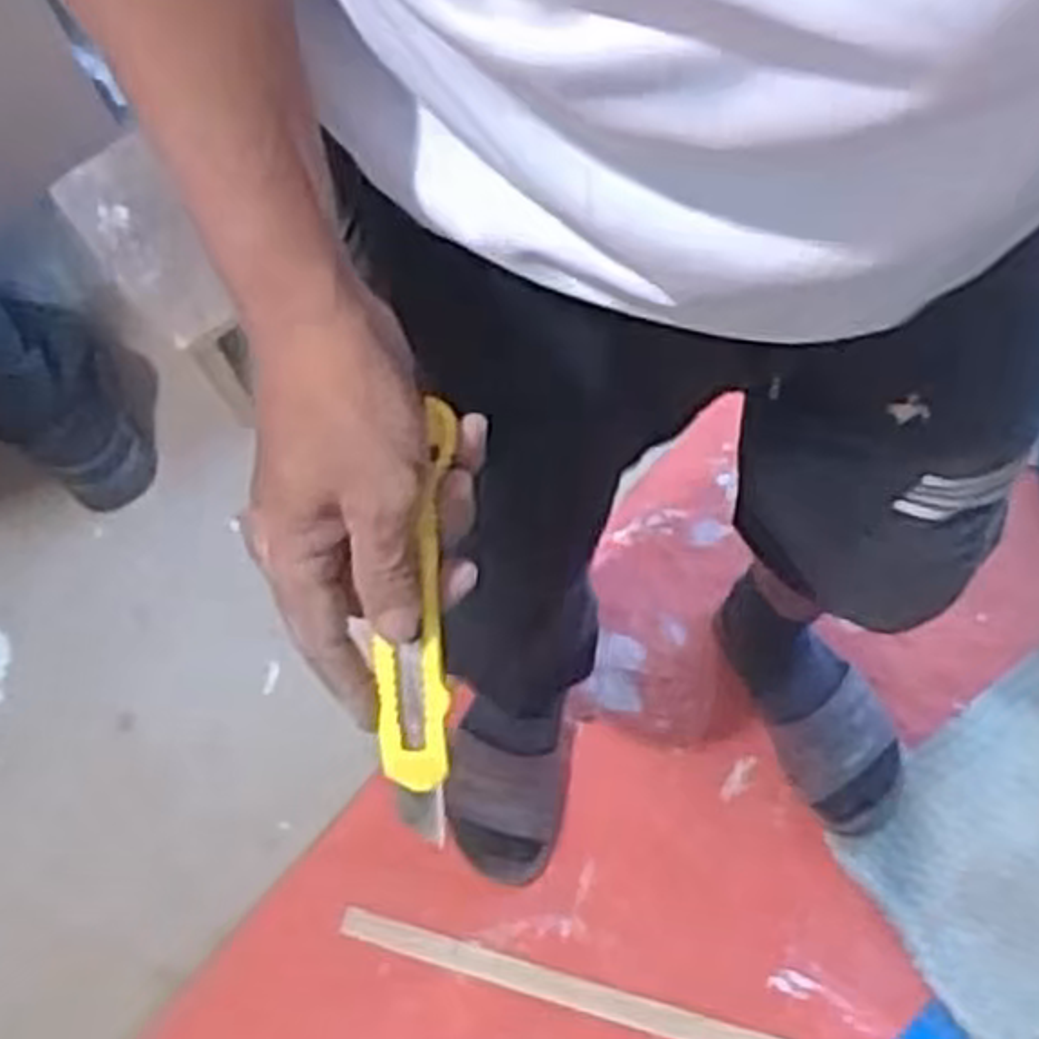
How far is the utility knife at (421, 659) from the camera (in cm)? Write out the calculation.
Opposite edges: (426, 398), (412, 827)
Actual size across the view ≈ 15.7 cm
Size in the image = √((426 - 412)² + (827 - 398)²) = 429 px
Focal length ≈ 1370 px
Depth = focal length · actual size / size in the image = 1370 · 15.7 / 429 = 50.1 cm
